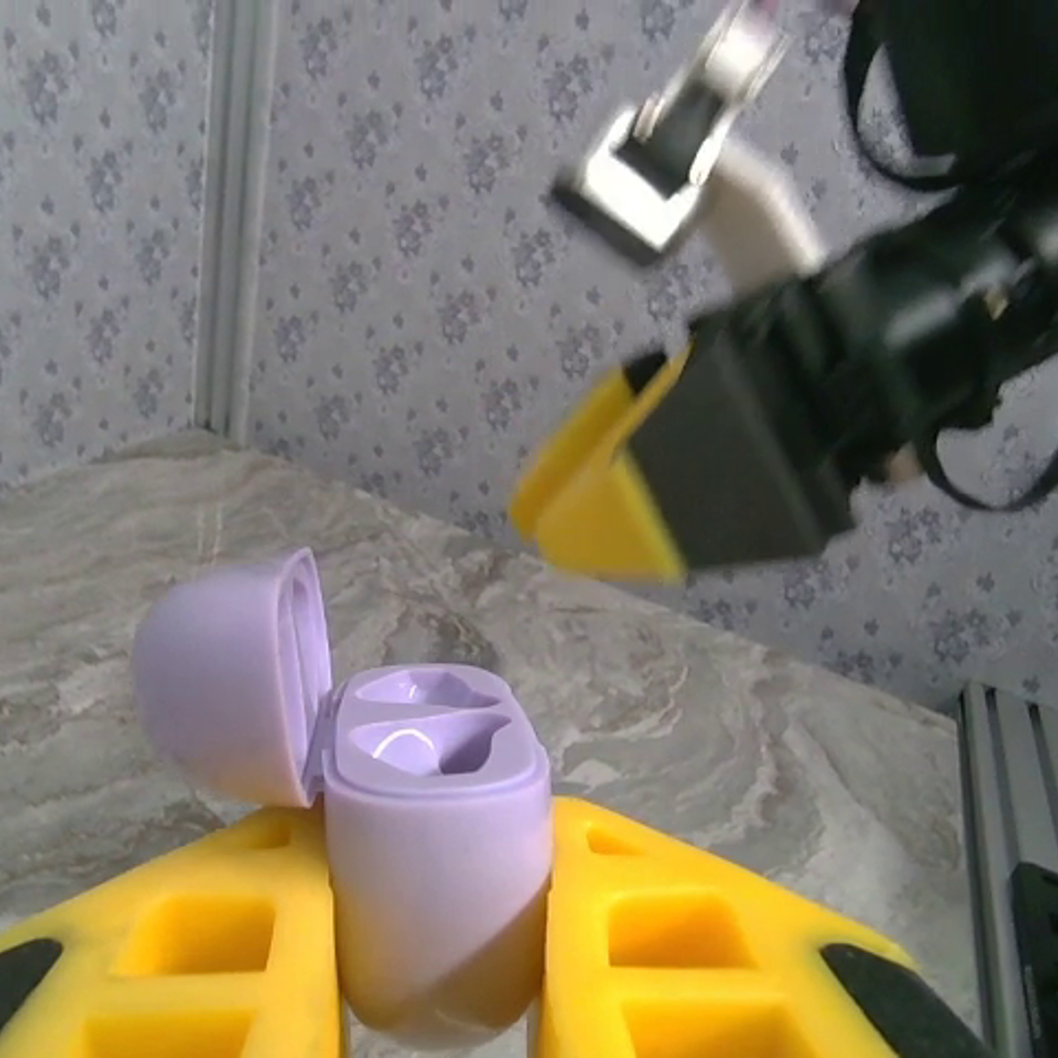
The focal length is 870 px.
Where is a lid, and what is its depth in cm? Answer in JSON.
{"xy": [230, 662], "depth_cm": 7.3}
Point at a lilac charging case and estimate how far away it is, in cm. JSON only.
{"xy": [422, 759], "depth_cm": 7.5}
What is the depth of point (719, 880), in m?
0.072
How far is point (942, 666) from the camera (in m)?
0.682
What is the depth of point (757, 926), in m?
0.066
